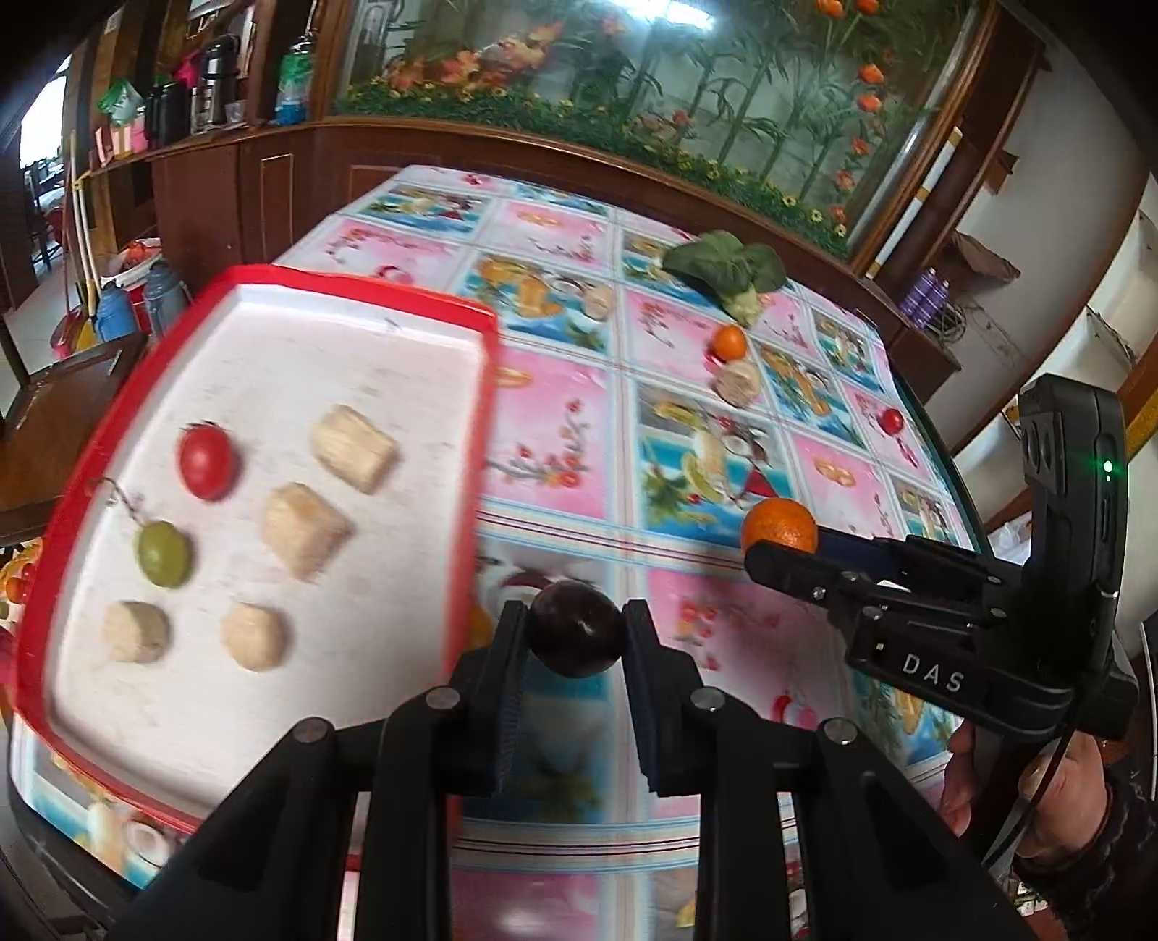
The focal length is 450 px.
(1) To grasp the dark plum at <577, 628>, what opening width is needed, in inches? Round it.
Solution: Approximately 1 inch.
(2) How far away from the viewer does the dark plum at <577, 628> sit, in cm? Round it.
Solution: Approximately 10 centimetres.
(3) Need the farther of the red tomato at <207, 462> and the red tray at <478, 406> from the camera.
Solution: The red tray.
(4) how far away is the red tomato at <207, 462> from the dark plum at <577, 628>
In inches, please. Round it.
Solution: Approximately 7 inches.
